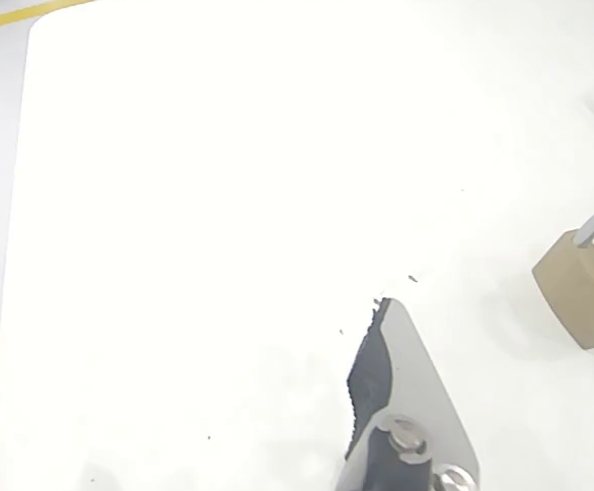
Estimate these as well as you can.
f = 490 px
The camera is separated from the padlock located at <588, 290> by 24.8 centimetres.
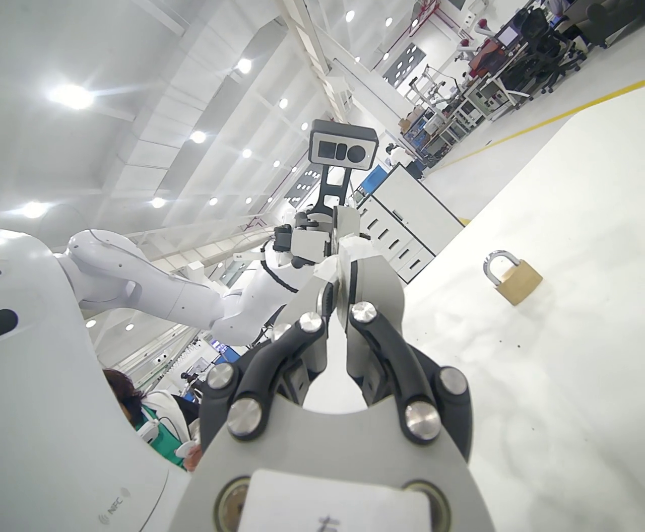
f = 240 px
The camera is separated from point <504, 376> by 21.7 centimetres.
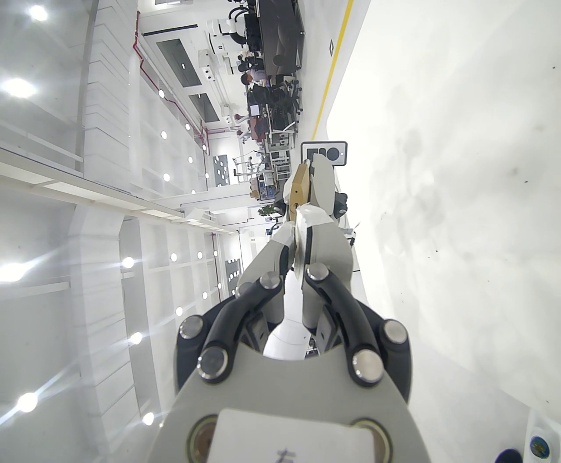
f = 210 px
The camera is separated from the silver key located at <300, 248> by 11.4 centimetres.
